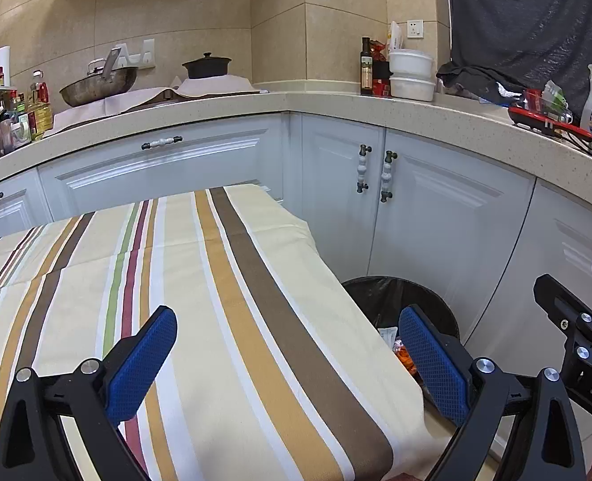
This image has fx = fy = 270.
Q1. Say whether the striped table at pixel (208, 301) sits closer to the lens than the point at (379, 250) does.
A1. yes

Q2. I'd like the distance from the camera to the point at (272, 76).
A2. 1055 mm

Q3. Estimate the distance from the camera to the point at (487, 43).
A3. 637 mm

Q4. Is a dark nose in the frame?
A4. no

